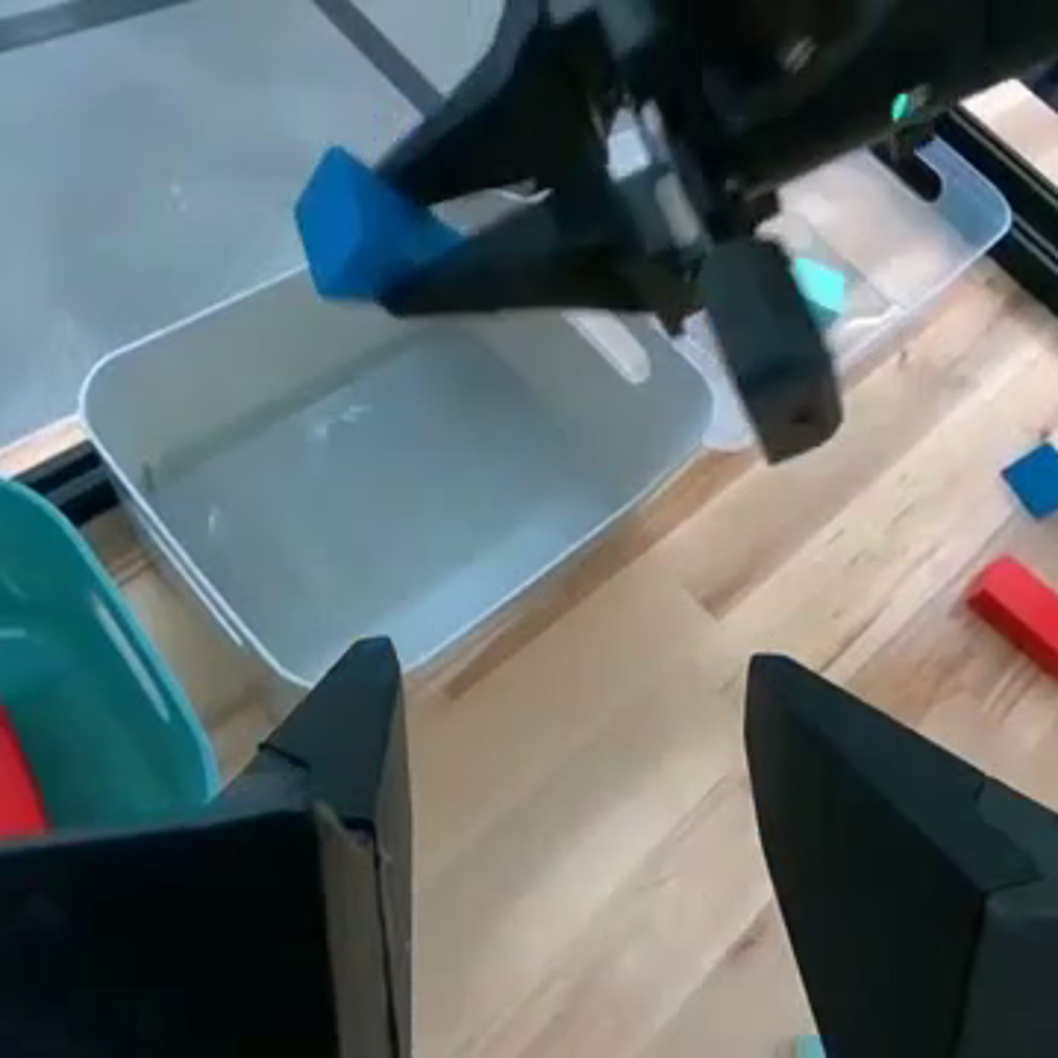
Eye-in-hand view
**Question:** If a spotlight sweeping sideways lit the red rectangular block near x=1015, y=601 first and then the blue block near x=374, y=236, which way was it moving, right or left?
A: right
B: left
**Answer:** B

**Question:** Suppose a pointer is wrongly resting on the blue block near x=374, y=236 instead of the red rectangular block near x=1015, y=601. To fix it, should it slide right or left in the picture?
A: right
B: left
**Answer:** A

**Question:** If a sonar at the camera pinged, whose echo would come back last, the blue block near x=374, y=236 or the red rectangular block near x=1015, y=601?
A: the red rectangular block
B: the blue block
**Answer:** A

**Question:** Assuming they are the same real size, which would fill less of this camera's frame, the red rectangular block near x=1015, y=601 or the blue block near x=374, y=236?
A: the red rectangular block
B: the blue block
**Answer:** A

